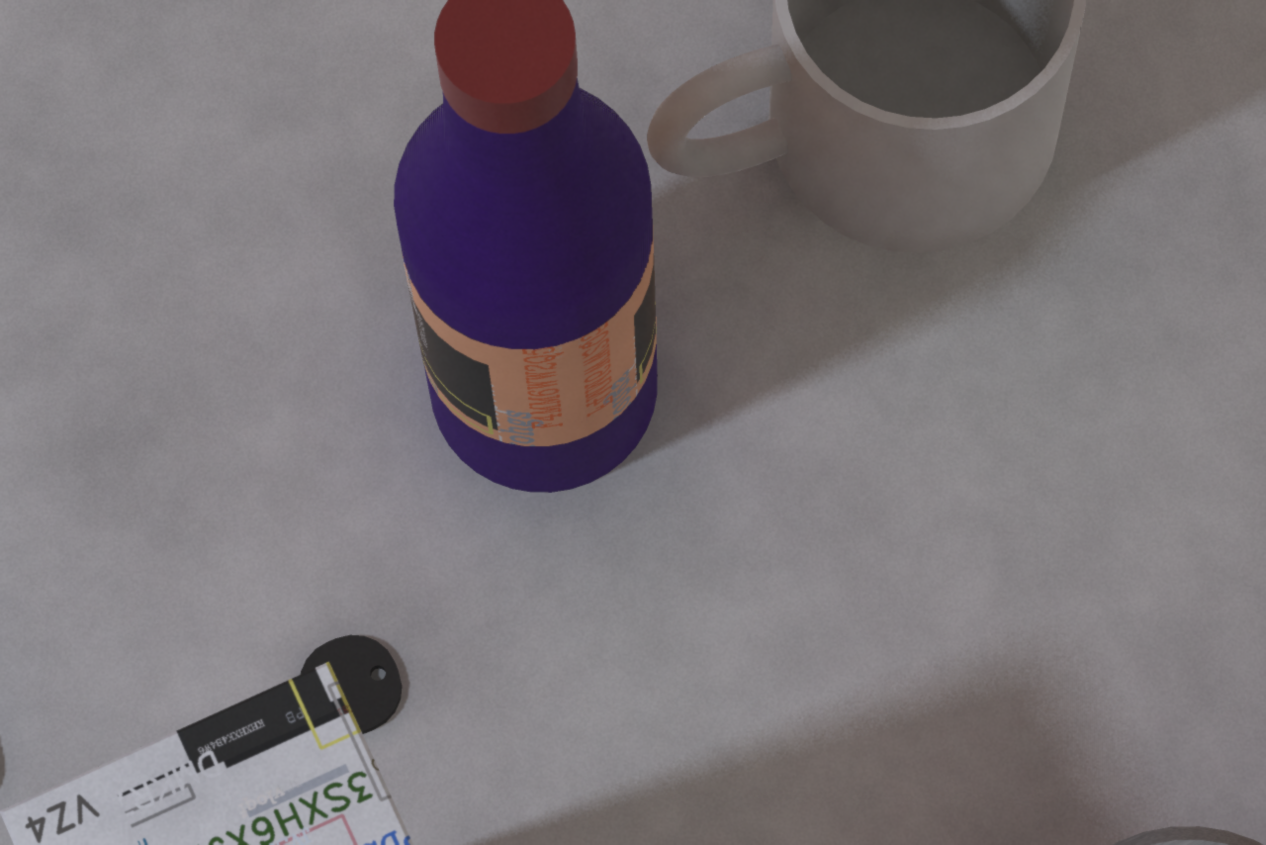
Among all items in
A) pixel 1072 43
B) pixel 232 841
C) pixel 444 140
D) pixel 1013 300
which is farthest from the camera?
pixel 1013 300

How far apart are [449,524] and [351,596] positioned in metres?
0.032

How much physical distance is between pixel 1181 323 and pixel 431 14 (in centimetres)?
21.8

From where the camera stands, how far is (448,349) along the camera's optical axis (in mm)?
1028

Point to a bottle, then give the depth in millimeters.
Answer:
[528,253], 967 millimeters

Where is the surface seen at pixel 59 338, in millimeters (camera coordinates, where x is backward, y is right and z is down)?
(-1131, -152, -22)

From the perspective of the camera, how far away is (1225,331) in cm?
112.7

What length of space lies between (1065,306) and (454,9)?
0.275 m

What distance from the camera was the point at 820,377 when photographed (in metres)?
1.125

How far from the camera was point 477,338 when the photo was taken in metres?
1.006

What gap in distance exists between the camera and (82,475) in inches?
44.07

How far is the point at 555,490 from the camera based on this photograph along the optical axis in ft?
3.657

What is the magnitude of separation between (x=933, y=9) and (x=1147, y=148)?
6.9cm

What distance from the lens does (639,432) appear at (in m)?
1.113

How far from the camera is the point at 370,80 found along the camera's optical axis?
1.153 m

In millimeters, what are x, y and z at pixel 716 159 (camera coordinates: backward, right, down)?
(-1113, 22, -68)

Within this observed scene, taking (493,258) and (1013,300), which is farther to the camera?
(1013,300)

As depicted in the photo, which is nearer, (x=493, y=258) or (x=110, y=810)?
(x=110, y=810)
